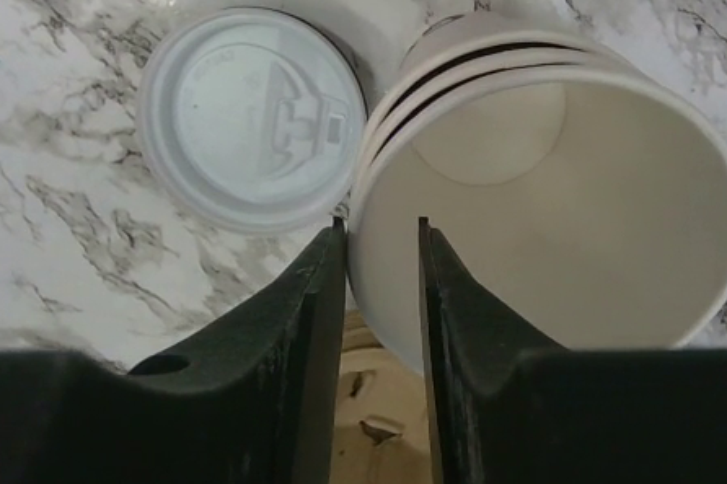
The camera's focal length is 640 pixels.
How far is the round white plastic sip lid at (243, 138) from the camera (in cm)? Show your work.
True size ≈ 9.3 cm
Endpoints: (223, 225), (274, 11)
Apparent size = √((274 − 223)² + (225 − 11)²) = 220 px
Distance from the camera = focal length × true size ÷ apparent size = 640 × 9.3 ÷ 220 = 27.1 cm
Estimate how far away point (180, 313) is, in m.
0.323
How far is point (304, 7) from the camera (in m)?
0.265
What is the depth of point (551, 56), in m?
0.144
